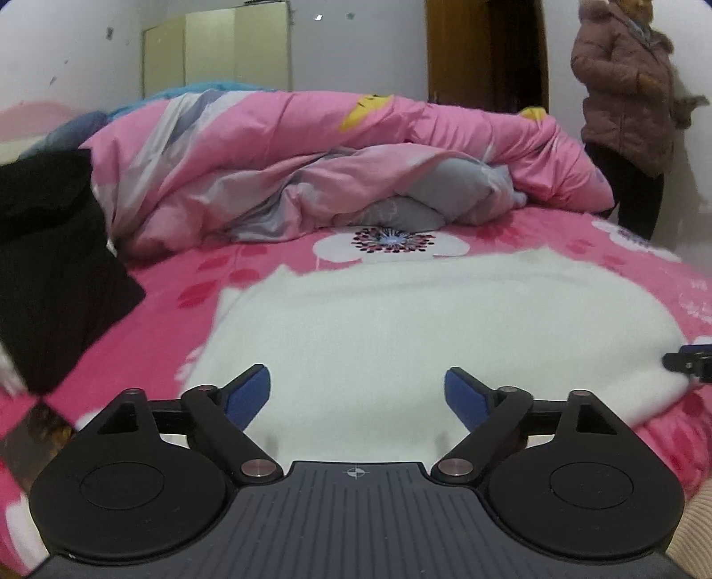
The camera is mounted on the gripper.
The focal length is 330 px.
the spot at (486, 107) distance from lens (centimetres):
226.4
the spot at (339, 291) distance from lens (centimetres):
30.9
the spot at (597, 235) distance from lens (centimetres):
57.1
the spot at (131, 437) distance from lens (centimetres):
6.2
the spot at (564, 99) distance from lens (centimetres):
148.0
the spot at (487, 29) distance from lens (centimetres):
194.2
